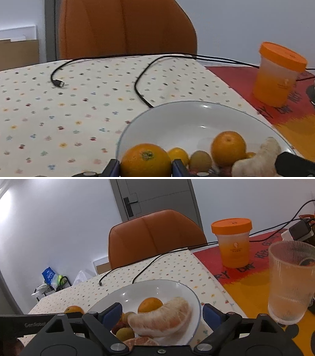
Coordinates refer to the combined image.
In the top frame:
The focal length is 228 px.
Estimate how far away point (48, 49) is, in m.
1.494
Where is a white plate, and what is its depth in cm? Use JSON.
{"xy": [198, 117], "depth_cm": 28.6}
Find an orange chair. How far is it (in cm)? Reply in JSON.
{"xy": [124, 20], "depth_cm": 63.3}
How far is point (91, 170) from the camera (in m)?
0.227
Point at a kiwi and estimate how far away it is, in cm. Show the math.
Location: (200, 161)
Edges: (188, 161), (212, 161)
Apparent span = 212 - 188 = 24 px
Actual span ≈ 2.5 cm
Distance from the camera = focal length × actual span / apparent span = 228 × 2.5 / 24 = 23.8 cm
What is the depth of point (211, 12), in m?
1.188
